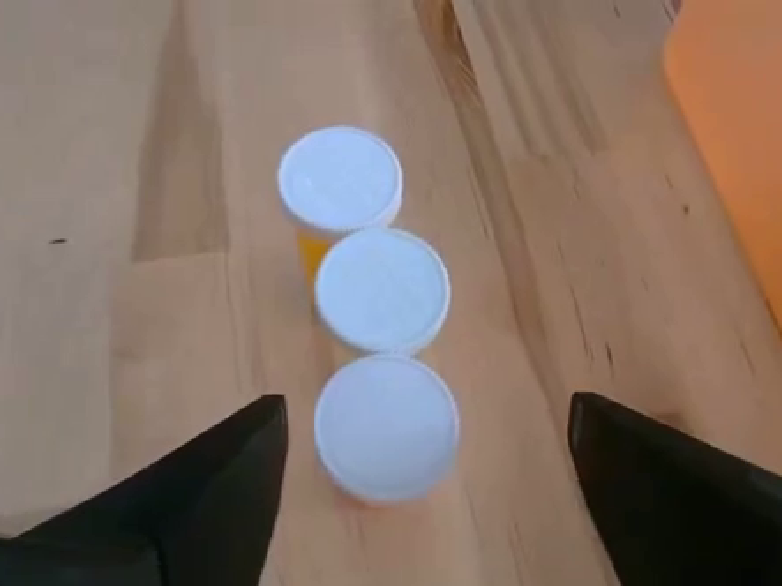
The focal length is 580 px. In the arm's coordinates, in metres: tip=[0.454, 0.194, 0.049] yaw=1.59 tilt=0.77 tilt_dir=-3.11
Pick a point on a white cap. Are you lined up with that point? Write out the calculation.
White cap: pixel (389, 422)
Going straight down, the gripper lands at: (436, 416)
Gap right in the picture ≈ -0.009 m
Gap up in the picture ≈ -0.003 m
Picture right, in the arm's axes = (cos(yaw), sin(yaw)) = (cos(1.59), sin(1.59)) = (-0.019, 1.000)
Picture up, in the arm's axes = (-sin(yaw), cos(yaw)) = (-1.000, -0.019)
Move = gap right · picture right + gap up · picture up = -0.009 · (-0.019, 1.000) + (-0.003) · (-1.000, -0.019) = (0.003, -0.009) m
Goal = tip + move = (0.454, 0.194) + (0.003, -0.009) = (0.457, 0.185) m
Length of the move = √(0.003² + (-0.009)²) = 0.009 m
Lined up (within 0.02 m)? 0.009 < 0.02, so yes
